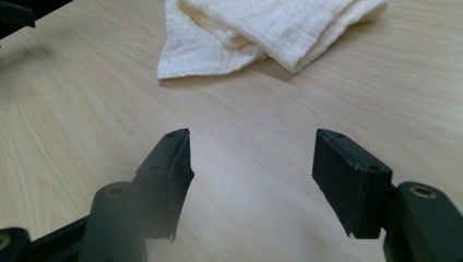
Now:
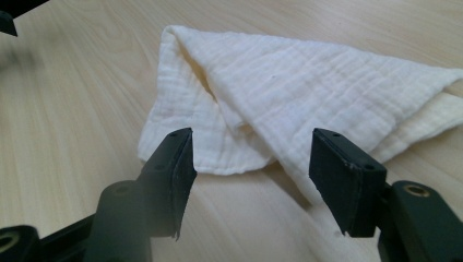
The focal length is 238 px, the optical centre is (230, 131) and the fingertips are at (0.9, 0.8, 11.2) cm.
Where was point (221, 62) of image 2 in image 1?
[212, 2]
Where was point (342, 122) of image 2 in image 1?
[299, 19]
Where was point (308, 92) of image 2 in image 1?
[275, 10]
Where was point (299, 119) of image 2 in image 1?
[272, 22]
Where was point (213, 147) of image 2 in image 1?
[215, 58]
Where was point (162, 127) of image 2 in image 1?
[174, 56]
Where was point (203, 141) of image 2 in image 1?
[207, 55]
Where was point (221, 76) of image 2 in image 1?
[214, 10]
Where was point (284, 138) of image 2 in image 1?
[264, 31]
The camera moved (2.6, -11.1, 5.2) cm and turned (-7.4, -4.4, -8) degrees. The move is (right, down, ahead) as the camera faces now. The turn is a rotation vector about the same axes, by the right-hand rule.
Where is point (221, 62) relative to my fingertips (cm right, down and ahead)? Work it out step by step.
In image 1: (212, 2)
Lens distortion: small
Without the rotation = (212, 2) rotated by (7.4, 4.4, 8) degrees = (251, -41)
Parallax in y = -41 - 62 = -103 px
Pixels from centre = -41 - 131 = -172 px
Depth = (focal length * move down - pixels from centre * move ahead) / parallax = (238 * (-11.1) - (-172) * 5.2) / (-103) = (-2641.8 - (-894.4)) / (-103) = -1747.4 / (-103) = 17.0 cm
Right of the camera = (x - centre x) * depth / focal length = (221 - 230) * 17.0 / 238 = -0.6 cm
Down from the camera = (y - centre y) * depth / focal length = (62 - 131) * 17.0 / 238 = -4.9 cm
From the fingertips = (right, down, depth) - fingertips = (-0.6, -4.9, 17.0) - (0.9, 0.8, 11.2) = (-1.5, -5.7, 5.8) cm
Between the fingers? no
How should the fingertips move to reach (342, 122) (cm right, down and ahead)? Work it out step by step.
In image 1: (299, 19)
Lens distortion: small
Without the rotation = (299, 19) rotated by (7.4, 4.4, 8) degrees = (344, -12)
Parallax in y = -12 - 122 = -134 px
Pixels from centre = -12 - 131 = -143 px
Depth = (focal length * move down - pixels from centre * move ahead) / parallax = (238 * (-11.1) - (-143) * 5.2) / (-134) = (-2641.8 - (-743.6)) / (-134) = -1898.2 / (-134) = 14.2 cm
Right of the camera = (x - centre x) * depth / focal length = (342 - 230) * 14.2 / 238 = 6.7 cm
Down from the camera = (y - centre y) * depth / focal length = (122 - 131) * 14.2 / 238 = -0.5 cm
From the fingertips = (right, down, depth) - fingertips = (6.7, -0.5, 14.2) - (0.9, 0.8, 11.2) = (5.8, -1.3, 3.0) cm
Between the fingers? no
